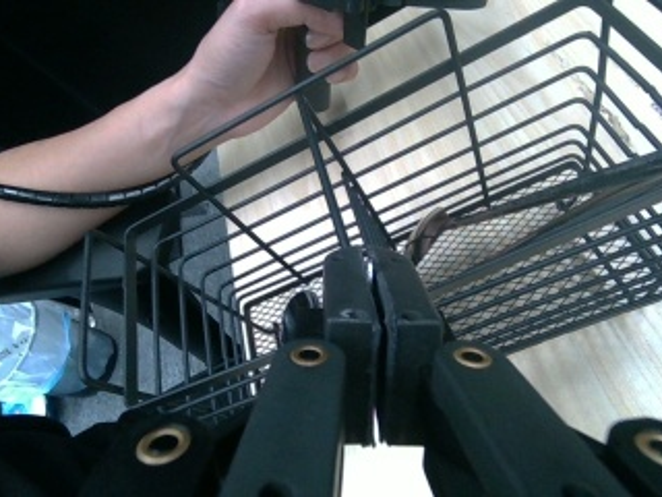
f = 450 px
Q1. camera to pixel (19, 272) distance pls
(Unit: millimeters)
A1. About 367mm from the camera.

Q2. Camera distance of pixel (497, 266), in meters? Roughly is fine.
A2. Roughly 0.12m.

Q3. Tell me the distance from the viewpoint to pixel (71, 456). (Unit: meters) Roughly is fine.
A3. The depth is 0.35m.

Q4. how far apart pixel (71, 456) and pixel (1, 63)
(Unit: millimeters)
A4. I get 1015mm.

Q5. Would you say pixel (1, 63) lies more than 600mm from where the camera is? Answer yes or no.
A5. yes

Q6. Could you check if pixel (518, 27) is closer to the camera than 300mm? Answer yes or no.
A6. yes

